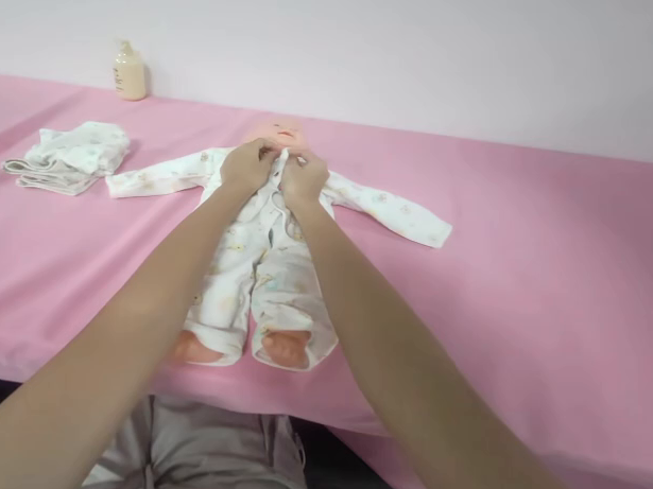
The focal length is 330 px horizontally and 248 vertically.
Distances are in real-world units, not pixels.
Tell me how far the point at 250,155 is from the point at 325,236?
0.560ft

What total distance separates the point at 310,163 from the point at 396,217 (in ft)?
0.596

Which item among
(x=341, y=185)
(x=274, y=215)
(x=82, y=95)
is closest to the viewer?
(x=274, y=215)

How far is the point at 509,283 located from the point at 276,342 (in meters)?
0.346

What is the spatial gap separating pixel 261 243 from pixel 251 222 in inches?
1.39

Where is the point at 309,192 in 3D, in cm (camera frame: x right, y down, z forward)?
(-1.9, -8.0, 39.2)

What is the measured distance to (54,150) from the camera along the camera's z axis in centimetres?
40.0

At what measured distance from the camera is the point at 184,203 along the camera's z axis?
0.456 meters

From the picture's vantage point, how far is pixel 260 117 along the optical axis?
0.771m

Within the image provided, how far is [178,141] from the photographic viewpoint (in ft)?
1.957

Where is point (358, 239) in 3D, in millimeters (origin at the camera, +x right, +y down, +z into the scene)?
(43, -12, 512)

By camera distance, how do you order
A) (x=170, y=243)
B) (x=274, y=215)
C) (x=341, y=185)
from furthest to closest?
(x=341, y=185) → (x=274, y=215) → (x=170, y=243)

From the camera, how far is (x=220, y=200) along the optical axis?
336 mm

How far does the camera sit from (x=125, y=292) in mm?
218

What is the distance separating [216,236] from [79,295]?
167 mm

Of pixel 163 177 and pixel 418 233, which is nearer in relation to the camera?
pixel 163 177

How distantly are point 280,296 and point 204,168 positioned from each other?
284mm

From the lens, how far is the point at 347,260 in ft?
1.063

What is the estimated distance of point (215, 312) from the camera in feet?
1.026

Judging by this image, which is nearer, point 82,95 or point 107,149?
point 107,149

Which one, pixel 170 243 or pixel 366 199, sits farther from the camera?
pixel 366 199

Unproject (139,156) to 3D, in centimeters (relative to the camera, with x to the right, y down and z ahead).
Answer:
(-33.7, -20.8, 52.3)

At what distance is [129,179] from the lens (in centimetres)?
43.2
